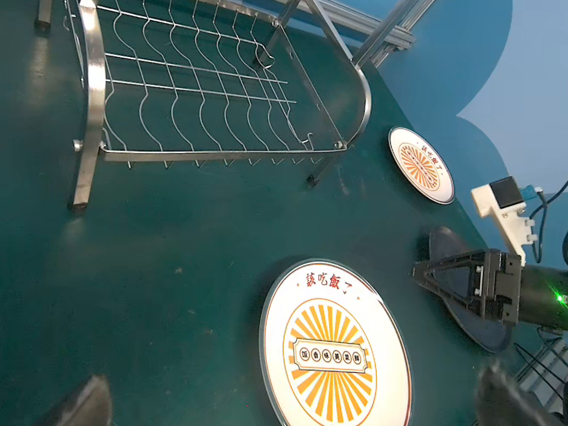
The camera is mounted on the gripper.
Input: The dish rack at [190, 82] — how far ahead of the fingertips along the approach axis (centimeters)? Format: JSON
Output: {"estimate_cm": 41.4}
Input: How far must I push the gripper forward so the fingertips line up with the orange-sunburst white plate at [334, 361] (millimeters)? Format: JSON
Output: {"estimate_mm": 194}
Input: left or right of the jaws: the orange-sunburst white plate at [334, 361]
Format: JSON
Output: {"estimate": "right"}
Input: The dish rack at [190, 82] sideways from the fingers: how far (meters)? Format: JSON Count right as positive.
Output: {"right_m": -0.137}
